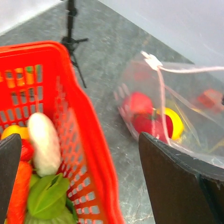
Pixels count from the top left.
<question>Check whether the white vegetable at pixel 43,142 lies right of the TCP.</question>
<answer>no</answer>
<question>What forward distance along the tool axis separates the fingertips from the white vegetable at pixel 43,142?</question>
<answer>about 10.7 centimetres</answer>
